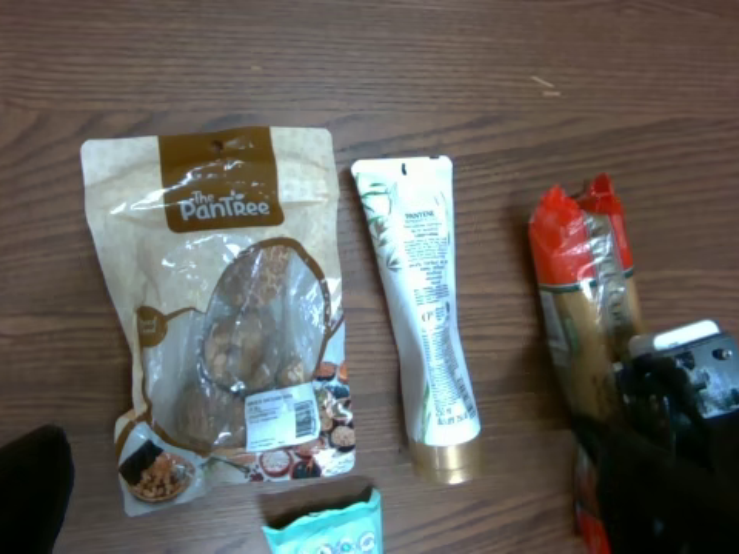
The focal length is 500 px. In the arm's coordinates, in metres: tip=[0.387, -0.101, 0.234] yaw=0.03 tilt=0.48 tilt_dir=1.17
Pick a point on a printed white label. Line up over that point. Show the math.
Printed white label: at (282, 410)
Where the gripper would land: (250, 323)
Offset right in the picture ≈ 0.020 m
Offset up in the picture ≈ -0.055 m
Picture right, in the arm's axes = (cos(yaw), sin(yaw)) = (cos(0.03), sin(0.03)) = (1.000, 0.030)
Picture up, in the arm's axes = (-sin(yaw), cos(yaw)) = (-0.030, 1.000)
Move = offset right × picture right + offset up × picture up = 0.020 × (1.000, 0.030) + (-0.055) × (-0.030, 1.000) = (0.022, -0.054) m
New position = tip + move = (0.387, -0.101) + (0.022, -0.054) = (0.409, -0.155) m
Distance to move = √(0.022² + (-0.054)²) = 0.058 m
Lined up to begin with (within 0.02 m)? 0.058 ≥ 0.02, so no
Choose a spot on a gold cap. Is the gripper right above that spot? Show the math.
Gold cap: at (445, 463)
Where the gripper would land: (250, 323)
Offset right in the picture ≈ 0.119 m
Offset up in the picture ≈ -0.087 m
Picture right, in the arm's axes = (cos(yaw), sin(yaw)) = (cos(0.03), sin(0.03)) = (1.000, 0.030)
Picture up, in the arm's axes = (-sin(yaw), cos(yaw)) = (-0.030, 1.000)
Move = offset right × picture right + offset up × picture up = 0.119 × (1.000, 0.030) + (-0.087) × (-0.030, 1.000) = (0.122, -0.083) m
New position = tip + move = (0.387, -0.101) + (0.122, -0.083) = (0.509, -0.184) m
Distance to move = √(0.122² + (-0.083)²) = 0.148 m
Lined up (within 0.02 m)? 0.148 ≥ 0.02, so no
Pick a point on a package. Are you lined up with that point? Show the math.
Package: at (213, 205)
Where the gripper would land: (250, 323)
Offset right in the picture ≈ -0.023 m
Offset up in the picture ≈ 0.071 m
Picture right, in the arm's axes = (cos(yaw), sin(yaw)) = (cos(0.03), sin(0.03)) = (1.000, 0.030)
Picture up, in the arm's axes = (-sin(yaw), cos(yaw)) = (-0.030, 1.000)
Move = offset right × picture right + offset up × picture up = -0.023 × (1.000, 0.030) + 0.071 × (-0.030, 1.000) = (-0.025, 0.070) m
New position = tip + move = (0.387, -0.101) + (-0.025, 0.070) = (0.362, -0.031) m
Distance to move = √((-0.025)² + 0.070²) = 0.074 m
Lined up (within 0.02 m)? 0.074 ≥ 0.02, so no
